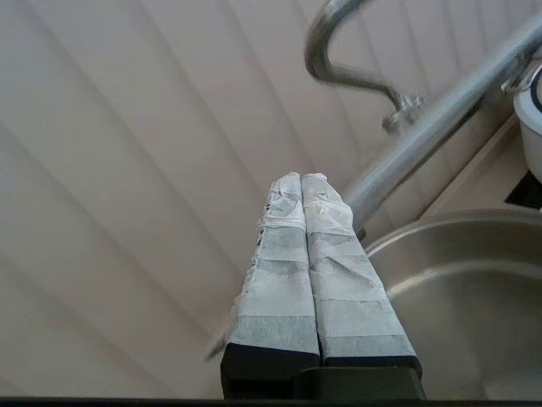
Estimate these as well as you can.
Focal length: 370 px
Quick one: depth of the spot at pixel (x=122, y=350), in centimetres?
about 39.2 cm
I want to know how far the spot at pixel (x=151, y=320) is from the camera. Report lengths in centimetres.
about 40.4 cm
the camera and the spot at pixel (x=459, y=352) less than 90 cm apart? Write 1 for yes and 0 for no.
1
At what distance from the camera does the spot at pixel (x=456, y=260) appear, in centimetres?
about 42.5 cm
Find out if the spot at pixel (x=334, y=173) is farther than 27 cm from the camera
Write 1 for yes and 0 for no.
1
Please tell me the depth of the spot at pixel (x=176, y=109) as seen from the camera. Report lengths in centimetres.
about 34.6 cm
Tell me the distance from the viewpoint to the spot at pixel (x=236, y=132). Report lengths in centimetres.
about 39.2 cm
